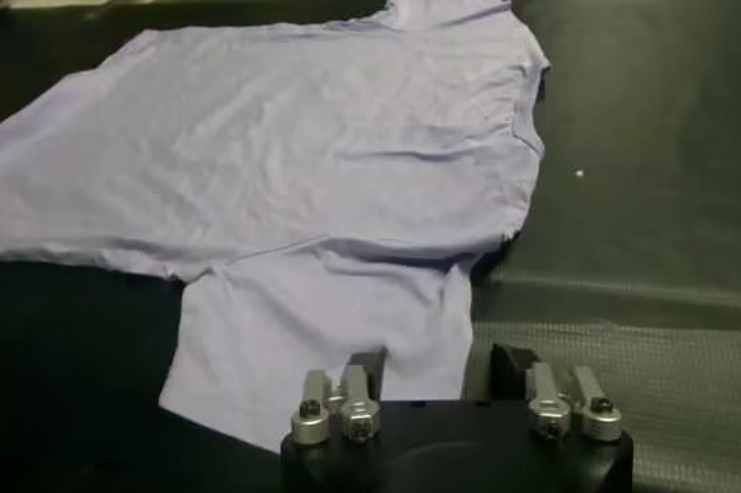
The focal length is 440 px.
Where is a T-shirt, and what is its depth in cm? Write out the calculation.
Position in the image: (323, 202)
Endpoints: (36, 261), (529, 201)
Apparent size = sqrt((529 - 36)^2 + (261 - 201)^2) = 497 px
Actual size ≈ 37.1 cm
Depth = focal length * actual size / apparent size = 440 * 37.1 / 497 = 32.8 cm
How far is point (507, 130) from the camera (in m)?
0.342
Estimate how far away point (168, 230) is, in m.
0.324
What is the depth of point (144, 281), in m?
0.305
